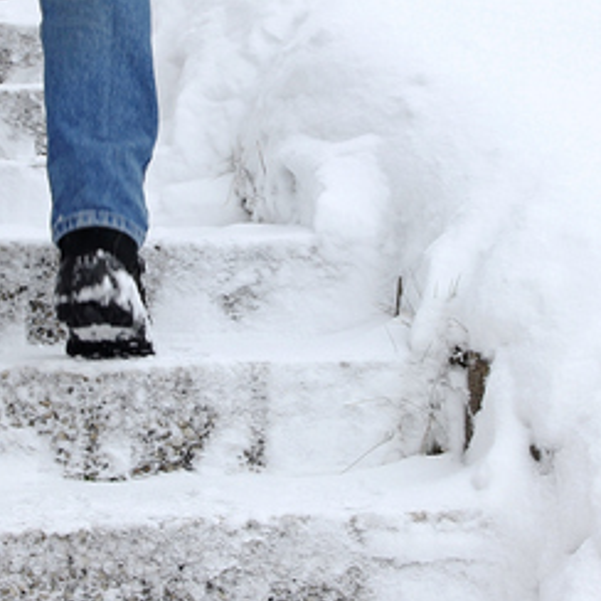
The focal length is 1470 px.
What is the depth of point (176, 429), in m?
1.82
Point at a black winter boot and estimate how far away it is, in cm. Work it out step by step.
Location: (102, 296)
Edges: (89, 227), (114, 358)
Span in the image = √((114 - 89)² + (358 - 227)²) = 133 px
Actual span ≈ 16.1 cm
Depth = focal length · actual span / span in the image = 1470 · 16.1 / 133 = 177.9 cm
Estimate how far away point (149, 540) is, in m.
1.61
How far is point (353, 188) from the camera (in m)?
2.14
